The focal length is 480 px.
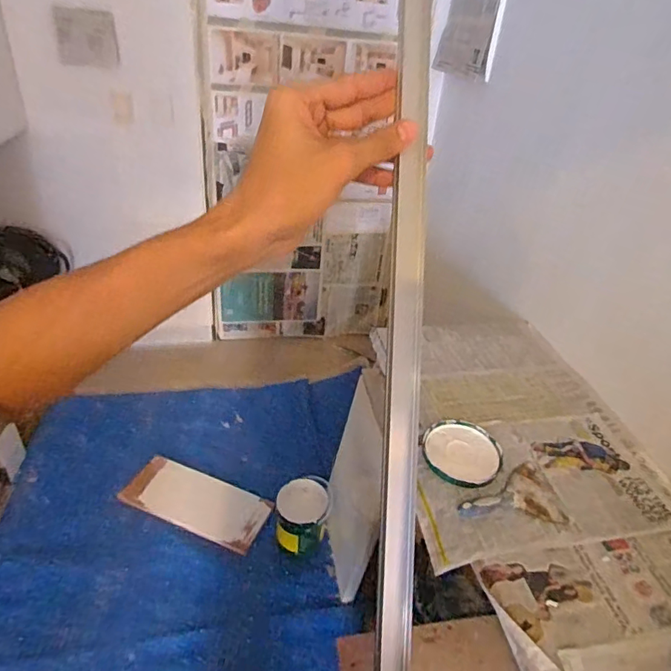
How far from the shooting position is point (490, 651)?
0.910 metres

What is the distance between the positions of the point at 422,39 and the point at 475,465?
6.409 feet

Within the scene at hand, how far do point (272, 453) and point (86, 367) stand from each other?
77.49 inches

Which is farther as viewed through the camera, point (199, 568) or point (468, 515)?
point (199, 568)

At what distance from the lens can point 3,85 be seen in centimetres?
182.7

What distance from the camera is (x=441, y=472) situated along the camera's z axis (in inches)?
41.65

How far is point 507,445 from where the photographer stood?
1147mm

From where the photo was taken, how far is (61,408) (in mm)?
2149

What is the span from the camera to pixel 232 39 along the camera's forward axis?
80.84 inches

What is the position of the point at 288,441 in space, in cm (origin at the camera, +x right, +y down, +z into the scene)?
(-21.0, 47.9, 226.1)

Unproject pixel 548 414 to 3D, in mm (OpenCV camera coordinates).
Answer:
(551, 201, 1247)

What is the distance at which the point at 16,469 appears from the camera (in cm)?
199.3

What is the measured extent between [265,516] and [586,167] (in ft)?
5.429

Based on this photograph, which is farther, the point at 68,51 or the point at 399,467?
the point at 68,51

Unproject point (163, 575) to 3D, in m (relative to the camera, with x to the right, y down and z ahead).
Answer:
(-0.592, 0.823, 1.757)

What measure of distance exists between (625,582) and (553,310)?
93.8 centimetres

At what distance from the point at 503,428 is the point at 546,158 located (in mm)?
1023

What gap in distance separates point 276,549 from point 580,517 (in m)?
1.122

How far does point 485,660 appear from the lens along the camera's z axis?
0.908m

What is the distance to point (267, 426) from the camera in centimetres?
227.4

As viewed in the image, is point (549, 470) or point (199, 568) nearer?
point (549, 470)

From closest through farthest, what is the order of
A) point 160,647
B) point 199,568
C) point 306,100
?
point 306,100
point 160,647
point 199,568

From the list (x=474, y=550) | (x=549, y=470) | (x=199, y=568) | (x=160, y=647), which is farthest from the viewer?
(x=199, y=568)
